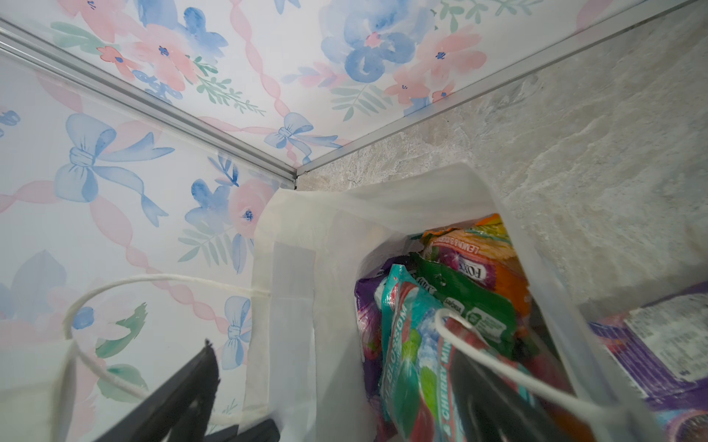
From the camera's point of view, which is nearer: the teal snack packet at pixel 406,344 or the point at 55,73?

The teal snack packet at pixel 406,344 is nearer.

Let me know whether the point at 578,188 is farther from the camera than 6.2 inches.

yes

Not the pixel distance, the real one: how far is the point at 55,73 from the teal snack packet at pixel 406,344? No need to be exact.

25 inches or so.

From the camera, how far is the point at 586,312? No need to be exact.

Roughly 9 inches.

From where this photo was taken, how far away is the point at 342,130? No need to be exact.

I'd estimate 21 inches.

Identify the one closer to the camera: the point at 608,334 or the point at 497,28.

The point at 608,334, I think.

